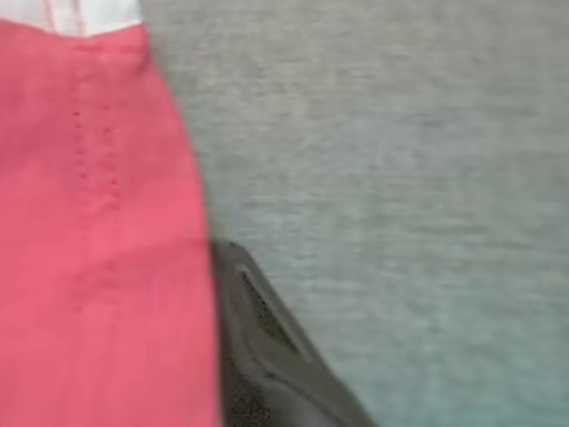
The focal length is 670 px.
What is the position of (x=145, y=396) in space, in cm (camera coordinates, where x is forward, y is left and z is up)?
(8.3, 1.7, -2.3)

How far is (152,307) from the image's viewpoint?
9.1 cm

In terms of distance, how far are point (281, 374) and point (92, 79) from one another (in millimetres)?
58

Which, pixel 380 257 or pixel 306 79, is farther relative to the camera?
pixel 306 79

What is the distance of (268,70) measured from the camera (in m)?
0.13

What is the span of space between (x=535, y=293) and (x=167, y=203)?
1.96 inches

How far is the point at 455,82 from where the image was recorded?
0.13 metres

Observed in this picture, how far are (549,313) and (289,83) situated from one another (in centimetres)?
5.5

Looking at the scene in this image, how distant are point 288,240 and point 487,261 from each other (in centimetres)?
2.6

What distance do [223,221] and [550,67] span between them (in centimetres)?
6.4

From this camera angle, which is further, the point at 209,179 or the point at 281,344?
the point at 209,179

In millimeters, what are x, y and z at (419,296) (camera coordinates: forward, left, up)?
(101, -17, -11)

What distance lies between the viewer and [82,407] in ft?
0.27

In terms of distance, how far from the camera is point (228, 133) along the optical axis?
118 mm

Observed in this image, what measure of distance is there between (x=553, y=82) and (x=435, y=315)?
52 millimetres

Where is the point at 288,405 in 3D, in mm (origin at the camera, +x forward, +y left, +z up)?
(79, 0, -22)

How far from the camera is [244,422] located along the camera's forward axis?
0.08m

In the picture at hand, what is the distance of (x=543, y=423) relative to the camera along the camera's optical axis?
0.09 meters

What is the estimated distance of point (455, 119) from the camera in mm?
123

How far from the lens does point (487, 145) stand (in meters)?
0.12
